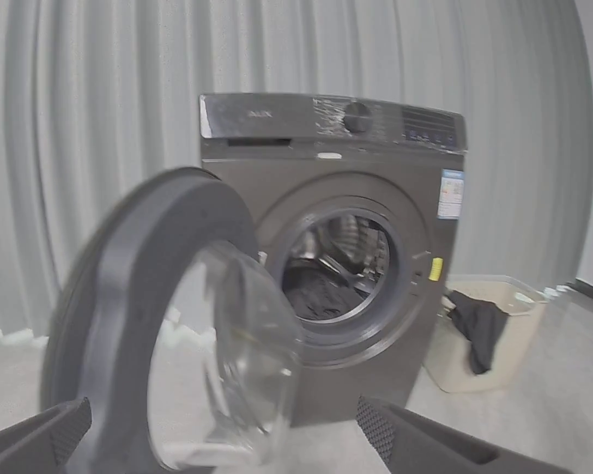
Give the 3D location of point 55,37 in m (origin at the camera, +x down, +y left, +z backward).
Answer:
(-0.781, 0.814, -0.671)

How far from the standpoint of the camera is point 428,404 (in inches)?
33.25

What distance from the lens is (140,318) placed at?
17.7 cm

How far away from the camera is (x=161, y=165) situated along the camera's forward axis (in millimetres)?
935

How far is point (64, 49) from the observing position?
2.294ft

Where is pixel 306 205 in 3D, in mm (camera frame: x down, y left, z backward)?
(-62, -19, -569)

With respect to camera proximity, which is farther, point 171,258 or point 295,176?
point 295,176

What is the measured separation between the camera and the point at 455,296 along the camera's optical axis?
855mm

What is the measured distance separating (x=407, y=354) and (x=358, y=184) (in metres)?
0.47

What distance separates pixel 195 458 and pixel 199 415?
5.5 cm

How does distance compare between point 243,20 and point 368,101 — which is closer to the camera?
point 368,101

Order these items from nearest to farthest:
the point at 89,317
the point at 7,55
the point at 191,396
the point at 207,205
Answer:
the point at 89,317 → the point at 191,396 → the point at 207,205 → the point at 7,55

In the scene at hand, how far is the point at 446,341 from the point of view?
2.956 ft

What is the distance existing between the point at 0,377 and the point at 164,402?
3.654 feet

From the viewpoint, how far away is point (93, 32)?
2.370 feet

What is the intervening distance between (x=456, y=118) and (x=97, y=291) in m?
0.74

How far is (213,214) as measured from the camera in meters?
0.29

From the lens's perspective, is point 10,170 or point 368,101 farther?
point 10,170

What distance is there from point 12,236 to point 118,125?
2.052 ft

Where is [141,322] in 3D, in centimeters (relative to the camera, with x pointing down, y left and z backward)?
(6.3, 11.0, -17.8)

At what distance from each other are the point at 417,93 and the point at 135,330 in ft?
4.49

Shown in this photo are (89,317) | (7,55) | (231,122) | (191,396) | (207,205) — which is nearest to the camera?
(89,317)

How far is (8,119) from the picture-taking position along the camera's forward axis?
2.189ft
